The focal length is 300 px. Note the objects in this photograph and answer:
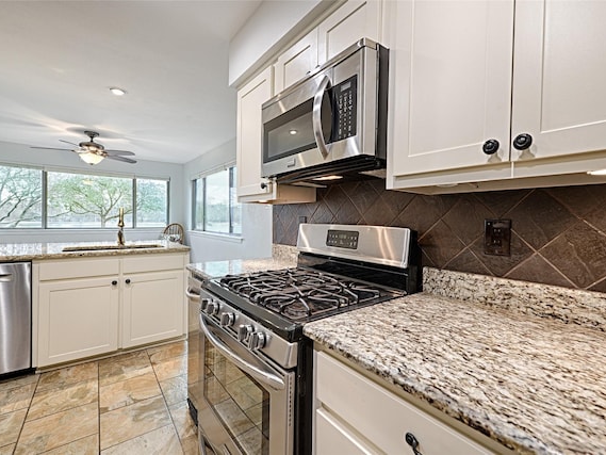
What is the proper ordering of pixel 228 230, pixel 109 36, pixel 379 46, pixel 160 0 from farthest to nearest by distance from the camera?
pixel 228 230
pixel 109 36
pixel 160 0
pixel 379 46

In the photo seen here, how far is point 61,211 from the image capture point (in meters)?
5.55

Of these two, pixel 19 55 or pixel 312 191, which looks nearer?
pixel 312 191

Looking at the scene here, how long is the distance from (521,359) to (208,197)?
538 centimetres

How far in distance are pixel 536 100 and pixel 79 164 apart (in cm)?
672

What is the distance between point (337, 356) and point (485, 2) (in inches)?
41.1

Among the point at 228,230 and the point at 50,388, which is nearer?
the point at 50,388

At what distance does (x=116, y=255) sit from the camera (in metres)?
2.63

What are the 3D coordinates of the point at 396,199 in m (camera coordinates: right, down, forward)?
(0.45, -0.13, 1.43)

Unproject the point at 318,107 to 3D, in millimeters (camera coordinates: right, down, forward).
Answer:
(64, -462, 1158)

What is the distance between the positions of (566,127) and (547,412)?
60 centimetres

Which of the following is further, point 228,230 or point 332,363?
point 228,230

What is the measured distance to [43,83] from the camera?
2733 millimetres

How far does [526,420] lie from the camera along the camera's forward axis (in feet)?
1.52

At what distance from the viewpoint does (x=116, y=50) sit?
85.4 inches

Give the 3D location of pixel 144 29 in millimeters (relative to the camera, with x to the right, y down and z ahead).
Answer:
(-988, -1239, 1927)

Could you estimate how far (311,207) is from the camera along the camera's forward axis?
2.02 m

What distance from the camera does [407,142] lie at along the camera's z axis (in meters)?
1.00

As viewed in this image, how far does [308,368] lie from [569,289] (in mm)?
830

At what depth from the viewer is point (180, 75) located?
253 centimetres

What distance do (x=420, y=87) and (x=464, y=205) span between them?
0.49m

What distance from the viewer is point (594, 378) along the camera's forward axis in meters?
0.58

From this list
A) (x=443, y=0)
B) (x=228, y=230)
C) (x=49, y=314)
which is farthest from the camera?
(x=228, y=230)
